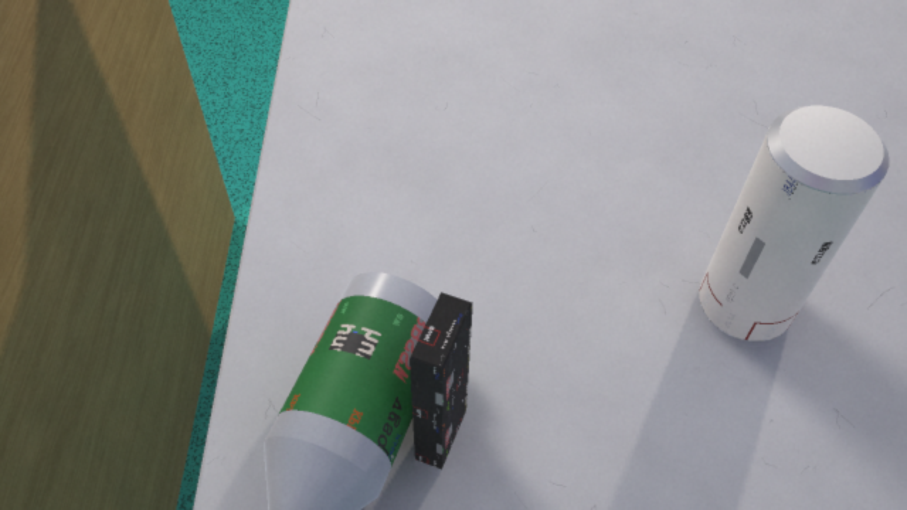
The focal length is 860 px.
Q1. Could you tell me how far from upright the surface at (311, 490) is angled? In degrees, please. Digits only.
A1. 55

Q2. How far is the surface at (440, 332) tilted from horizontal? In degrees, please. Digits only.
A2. 0

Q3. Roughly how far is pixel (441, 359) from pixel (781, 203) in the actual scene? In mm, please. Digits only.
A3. 171

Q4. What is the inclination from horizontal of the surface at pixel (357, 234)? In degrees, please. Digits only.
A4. 0

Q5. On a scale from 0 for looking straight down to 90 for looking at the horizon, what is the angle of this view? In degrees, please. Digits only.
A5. 36

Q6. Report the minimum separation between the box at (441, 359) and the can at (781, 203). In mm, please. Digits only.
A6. 146

